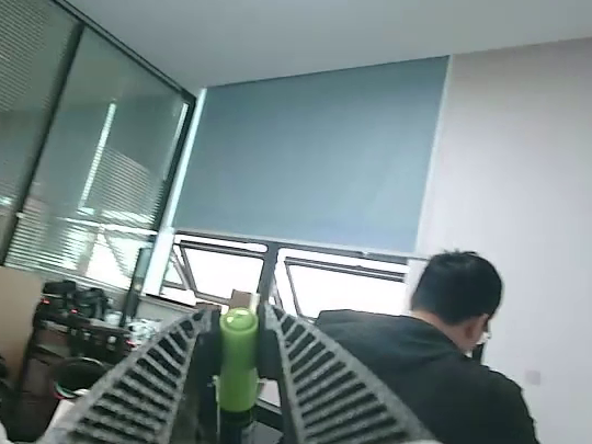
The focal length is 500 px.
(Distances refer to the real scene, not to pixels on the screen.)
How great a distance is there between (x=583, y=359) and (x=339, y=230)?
1092 millimetres

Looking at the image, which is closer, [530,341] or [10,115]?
[530,341]

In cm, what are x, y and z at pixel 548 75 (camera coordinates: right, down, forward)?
(99.8, -58.1, 203.5)

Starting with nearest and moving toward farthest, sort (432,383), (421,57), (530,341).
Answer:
(432,383), (530,341), (421,57)

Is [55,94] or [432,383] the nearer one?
[432,383]

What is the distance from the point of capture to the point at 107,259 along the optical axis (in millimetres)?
2944

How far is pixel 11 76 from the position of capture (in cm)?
253.9

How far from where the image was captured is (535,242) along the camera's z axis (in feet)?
6.12

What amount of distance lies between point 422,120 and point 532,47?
1.655 ft

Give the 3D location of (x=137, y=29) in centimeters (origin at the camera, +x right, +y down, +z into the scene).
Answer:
(-88.6, -107.9, 275.7)

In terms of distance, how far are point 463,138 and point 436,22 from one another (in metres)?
0.50

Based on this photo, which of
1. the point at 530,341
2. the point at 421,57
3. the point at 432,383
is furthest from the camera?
the point at 421,57

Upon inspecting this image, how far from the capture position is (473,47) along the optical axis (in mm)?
2215

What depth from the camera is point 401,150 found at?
2.31 meters

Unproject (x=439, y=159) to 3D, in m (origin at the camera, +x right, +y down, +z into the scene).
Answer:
(0.616, -0.269, 2.182)

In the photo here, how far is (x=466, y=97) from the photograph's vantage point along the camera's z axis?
2.20 metres

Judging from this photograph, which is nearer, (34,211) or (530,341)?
(530,341)

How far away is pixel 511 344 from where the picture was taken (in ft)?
5.90

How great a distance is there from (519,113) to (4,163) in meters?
2.47

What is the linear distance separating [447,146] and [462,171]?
14.3cm

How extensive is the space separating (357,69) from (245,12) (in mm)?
639

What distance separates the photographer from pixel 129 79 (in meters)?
3.03

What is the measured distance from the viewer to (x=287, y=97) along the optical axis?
2820 millimetres
